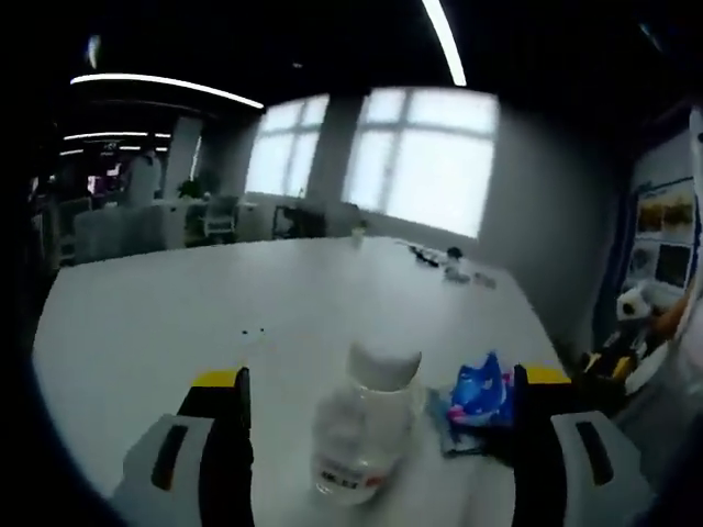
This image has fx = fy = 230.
distance from camera to the table at [198, 307] ... 358 mm
the crinkled blue packet at [480, 397] camera distance ... 258 mm
the surface at [345, 102] observed depth ... 2702 mm
range delta the surface at [568, 320] minus the surface at [330, 247] ... 732 mm
the surface at [475, 343] depth from viewpoint ... 486 mm
estimated depth of the surface at [461, 351] ... 441 mm
Euclidean distance the table at [198, 307] to the crinkled blue packet at [480, 397] ... 509 mm
